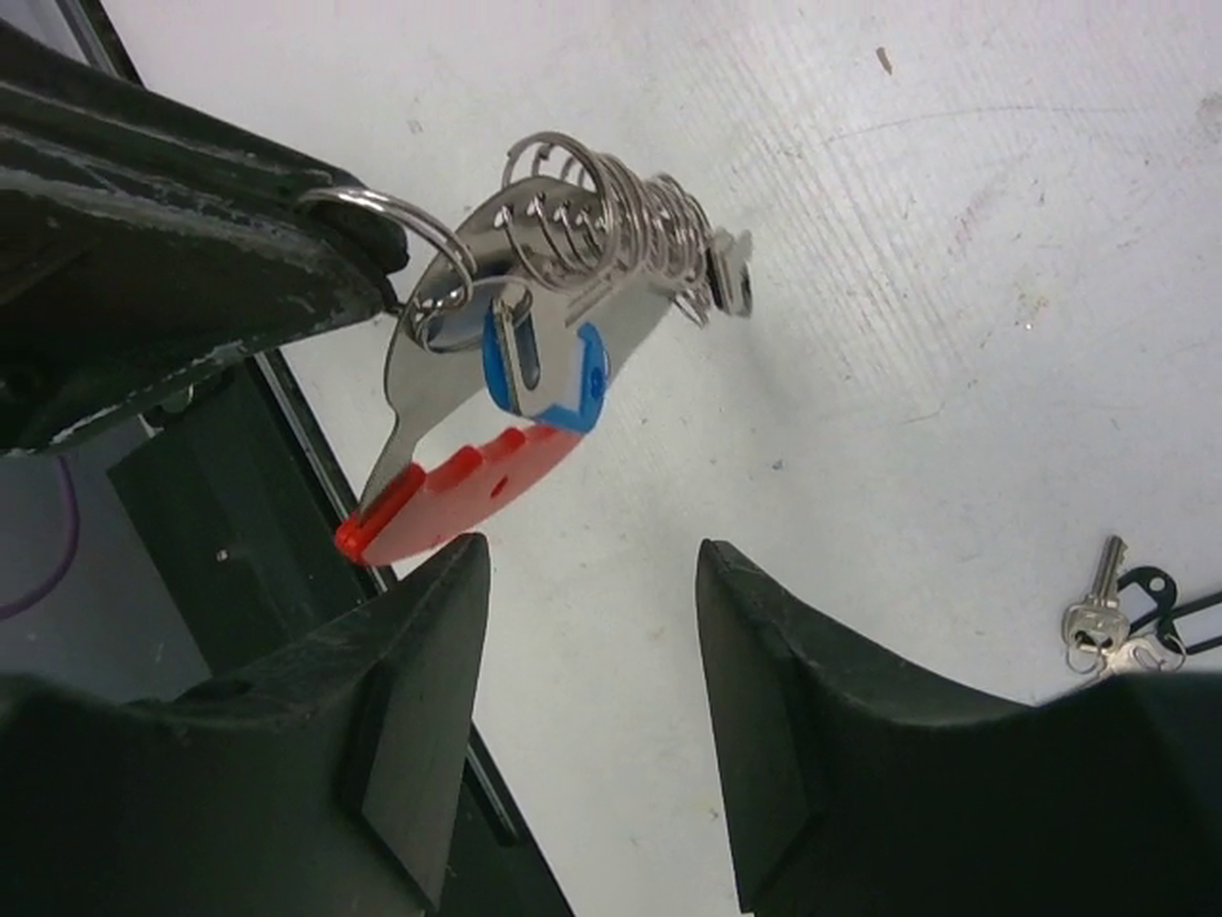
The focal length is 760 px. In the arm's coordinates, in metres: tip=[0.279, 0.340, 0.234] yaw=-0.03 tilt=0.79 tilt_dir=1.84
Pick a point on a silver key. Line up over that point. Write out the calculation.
Silver key: pixel (1096, 625)
Where the gripper would land: (733, 438)
Offset right in the image: about 0.162 m
Offset up in the image: about -0.077 m
Image right, in the arm's axes = (cos(yaw), sin(yaw)) = (cos(-0.03), sin(-0.03)) = (1.000, -0.030)
Image up, in the arm's axes = (-sin(yaw), cos(yaw)) = (0.030, 1.000)
Move = offset right * image right + offset up * image up = 0.162 * (1.000, -0.030) + (-0.077) * (0.030, 1.000) = (0.160, -0.082) m
New position = tip + move = (0.279, 0.340) + (0.160, -0.082) = (0.439, 0.258) m
Distance to move = sqrt(0.160^2 + (-0.082)^2) = 0.180 m
Already lined up (within 0.02 m)? 0.180 >= 0.02, so no
